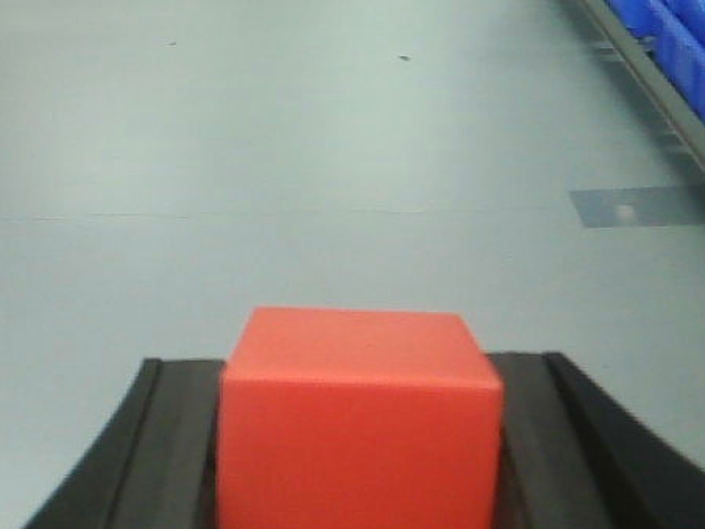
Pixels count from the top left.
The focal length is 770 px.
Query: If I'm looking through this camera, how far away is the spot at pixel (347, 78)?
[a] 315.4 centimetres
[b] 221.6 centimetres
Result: [b]
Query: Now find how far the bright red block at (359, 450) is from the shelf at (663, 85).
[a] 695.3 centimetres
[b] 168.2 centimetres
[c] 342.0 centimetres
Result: [b]
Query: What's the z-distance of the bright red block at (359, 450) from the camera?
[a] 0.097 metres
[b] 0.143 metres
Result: [a]
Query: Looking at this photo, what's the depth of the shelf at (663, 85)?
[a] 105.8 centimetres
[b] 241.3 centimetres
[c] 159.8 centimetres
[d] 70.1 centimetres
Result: [c]
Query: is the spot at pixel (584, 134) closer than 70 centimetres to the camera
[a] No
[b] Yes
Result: [a]
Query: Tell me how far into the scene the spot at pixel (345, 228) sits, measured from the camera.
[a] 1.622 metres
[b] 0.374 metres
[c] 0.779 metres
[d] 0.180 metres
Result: [a]
